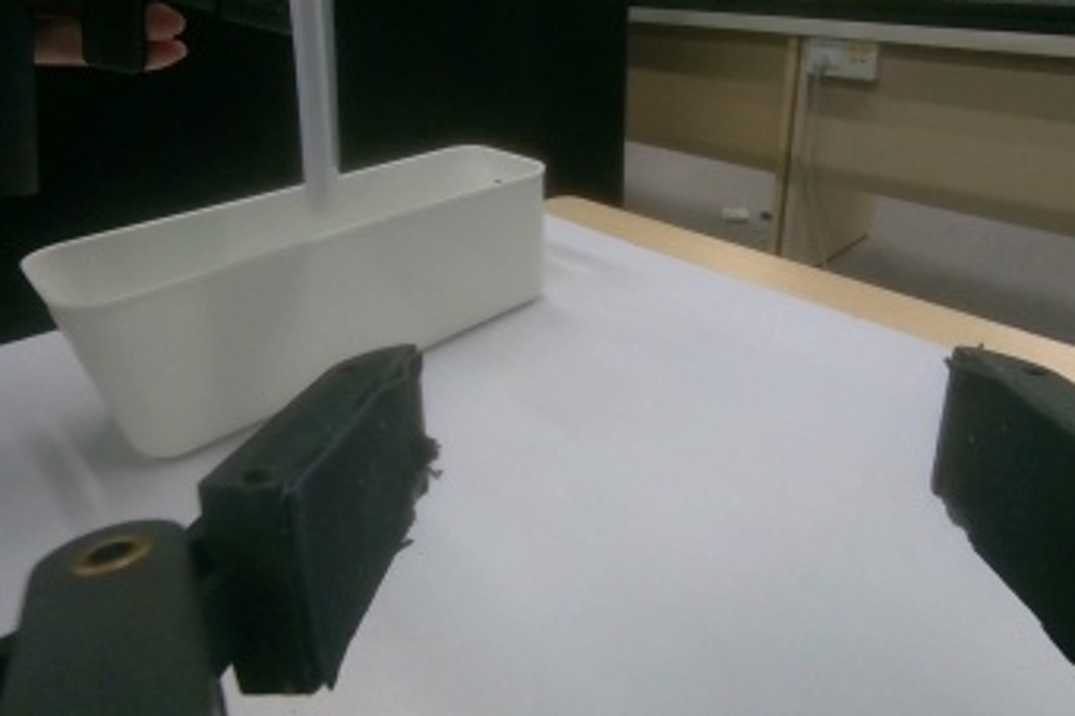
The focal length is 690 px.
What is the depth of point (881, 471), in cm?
32.5
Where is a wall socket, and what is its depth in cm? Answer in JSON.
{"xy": [840, 61], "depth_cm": 164.7}
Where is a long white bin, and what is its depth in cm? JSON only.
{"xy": [209, 301], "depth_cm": 31.9}
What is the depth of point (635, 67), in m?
1.955
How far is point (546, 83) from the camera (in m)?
1.326
